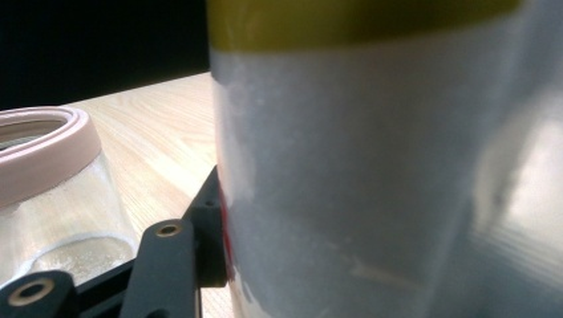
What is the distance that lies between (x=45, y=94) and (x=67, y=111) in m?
0.505

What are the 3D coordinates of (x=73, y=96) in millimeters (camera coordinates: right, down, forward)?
(-401, -122, 554)

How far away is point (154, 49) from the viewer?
23.89 inches

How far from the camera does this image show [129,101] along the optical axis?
0.491 metres

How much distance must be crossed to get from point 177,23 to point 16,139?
1.780 ft

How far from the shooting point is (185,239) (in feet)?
0.220

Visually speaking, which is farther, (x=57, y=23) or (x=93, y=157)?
(x=57, y=23)

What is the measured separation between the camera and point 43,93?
523 millimetres

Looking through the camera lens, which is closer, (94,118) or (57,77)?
(94,118)

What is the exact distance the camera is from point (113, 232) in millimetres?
150

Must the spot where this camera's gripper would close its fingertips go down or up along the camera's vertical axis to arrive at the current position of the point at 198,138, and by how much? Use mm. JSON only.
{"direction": "up", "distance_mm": 31}

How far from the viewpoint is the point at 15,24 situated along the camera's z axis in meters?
0.473

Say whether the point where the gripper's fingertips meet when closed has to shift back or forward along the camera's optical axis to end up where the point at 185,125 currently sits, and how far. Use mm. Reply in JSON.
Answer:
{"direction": "forward", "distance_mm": 266}

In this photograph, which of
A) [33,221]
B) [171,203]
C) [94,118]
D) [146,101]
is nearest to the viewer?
[33,221]

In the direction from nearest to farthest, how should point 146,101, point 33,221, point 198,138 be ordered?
point 33,221, point 198,138, point 146,101

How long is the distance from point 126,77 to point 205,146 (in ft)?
1.293

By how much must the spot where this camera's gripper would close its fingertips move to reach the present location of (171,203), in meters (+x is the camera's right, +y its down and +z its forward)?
(-0.096, 0.029, 0.119)

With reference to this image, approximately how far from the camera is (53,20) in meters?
0.499

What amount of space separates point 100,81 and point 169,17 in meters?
0.191

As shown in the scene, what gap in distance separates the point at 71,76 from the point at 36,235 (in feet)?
1.802

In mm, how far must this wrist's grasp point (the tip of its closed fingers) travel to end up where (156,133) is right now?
301

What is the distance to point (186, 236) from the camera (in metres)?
0.068

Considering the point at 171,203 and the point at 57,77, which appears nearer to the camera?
the point at 171,203

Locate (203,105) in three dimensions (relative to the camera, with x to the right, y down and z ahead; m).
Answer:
(-0.119, -0.083, 0.446)

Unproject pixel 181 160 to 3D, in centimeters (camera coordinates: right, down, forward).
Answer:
(-10.1, 0.2, 29.4)

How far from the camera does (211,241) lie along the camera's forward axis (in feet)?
0.243
